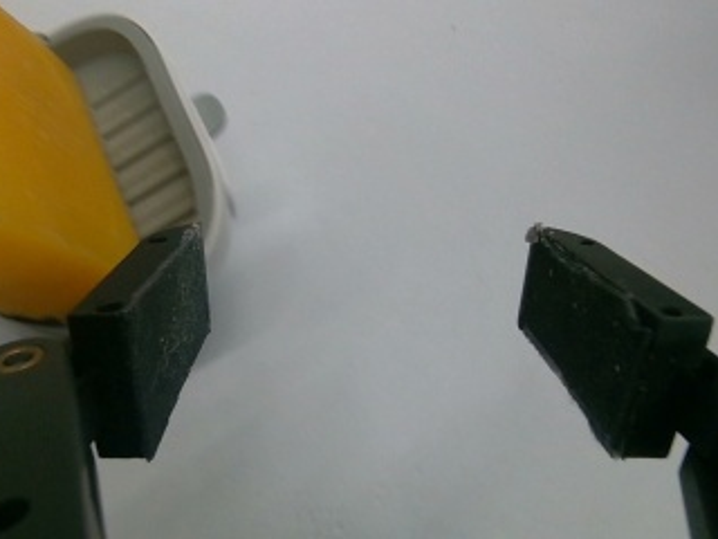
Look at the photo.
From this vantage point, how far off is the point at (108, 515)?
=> Around 15.8 cm
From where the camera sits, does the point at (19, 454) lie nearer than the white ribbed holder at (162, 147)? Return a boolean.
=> True
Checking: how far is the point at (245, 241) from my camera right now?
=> Around 21.8 cm
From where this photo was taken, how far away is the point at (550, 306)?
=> Around 10.2 cm
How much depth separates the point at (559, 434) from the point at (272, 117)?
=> Around 4.1 cm
